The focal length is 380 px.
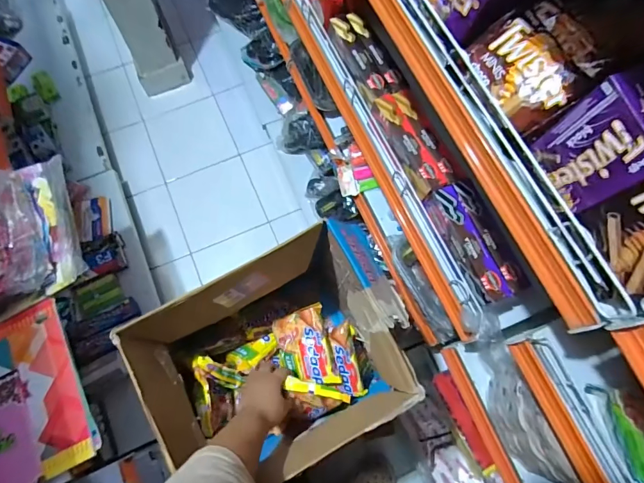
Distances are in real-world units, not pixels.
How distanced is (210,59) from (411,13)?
1.261 m

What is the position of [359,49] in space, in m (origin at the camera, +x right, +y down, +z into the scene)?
(0.072, -0.390, 0.771)

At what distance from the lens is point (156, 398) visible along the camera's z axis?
510 millimetres

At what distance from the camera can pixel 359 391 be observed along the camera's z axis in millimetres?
697

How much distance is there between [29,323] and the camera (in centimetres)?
68.7

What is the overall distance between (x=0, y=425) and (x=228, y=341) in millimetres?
429

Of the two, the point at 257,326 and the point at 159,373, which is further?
the point at 257,326

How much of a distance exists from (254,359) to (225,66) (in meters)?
1.253

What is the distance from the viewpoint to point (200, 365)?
2.139 feet

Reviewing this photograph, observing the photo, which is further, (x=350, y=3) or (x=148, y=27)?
(x=148, y=27)

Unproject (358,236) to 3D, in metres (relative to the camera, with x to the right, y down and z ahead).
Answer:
(0.058, -0.009, 0.630)

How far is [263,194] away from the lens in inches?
53.66

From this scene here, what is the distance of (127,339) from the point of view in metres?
0.502

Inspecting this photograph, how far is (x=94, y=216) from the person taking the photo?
3.891ft

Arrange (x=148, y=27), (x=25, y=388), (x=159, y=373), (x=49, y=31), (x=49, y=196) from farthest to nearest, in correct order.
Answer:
(x=49, y=31), (x=148, y=27), (x=49, y=196), (x=25, y=388), (x=159, y=373)

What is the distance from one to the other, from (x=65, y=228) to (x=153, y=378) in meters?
0.402

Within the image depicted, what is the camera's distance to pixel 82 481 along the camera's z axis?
0.795 m

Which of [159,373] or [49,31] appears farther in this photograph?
[49,31]

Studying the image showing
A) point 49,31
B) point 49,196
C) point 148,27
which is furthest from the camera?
point 49,31

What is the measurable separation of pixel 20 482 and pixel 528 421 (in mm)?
876

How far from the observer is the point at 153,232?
51.06 inches

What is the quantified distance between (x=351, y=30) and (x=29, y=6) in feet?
4.922

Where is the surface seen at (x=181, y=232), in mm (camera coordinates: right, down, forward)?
(-513, -31, 1320)
